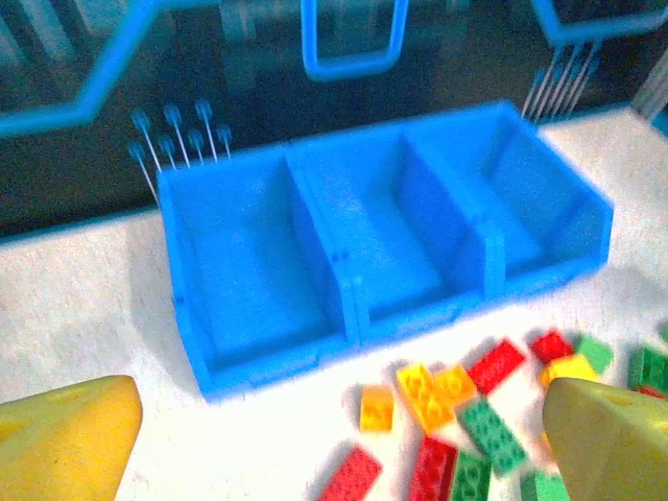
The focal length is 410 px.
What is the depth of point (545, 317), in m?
0.477
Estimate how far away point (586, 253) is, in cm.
47.2
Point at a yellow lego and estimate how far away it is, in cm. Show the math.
Position in the image: (377, 406)
Edges: (375, 431), (378, 386)
Size in pixels = √((378 - 375)² + (431 - 386)²) = 45 px
True size ≈ 4.1 cm
Distance from the camera = focal length × true size / size in pixels = 410 × 4.1 / 45 = 37.4 cm
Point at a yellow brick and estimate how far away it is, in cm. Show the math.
Position in the image: (428, 402)
Edges: (408, 405), (441, 387)
Size in pixels = √((441 - 408)² + (405 - 387)²) = 38 px
True size ≈ 3.8 cm
Distance from the camera = focal length × true size / size in pixels = 410 × 3.8 / 38 = 41.0 cm
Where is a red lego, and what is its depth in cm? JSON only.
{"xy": [504, 359], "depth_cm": 42.4}
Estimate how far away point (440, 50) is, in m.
0.546
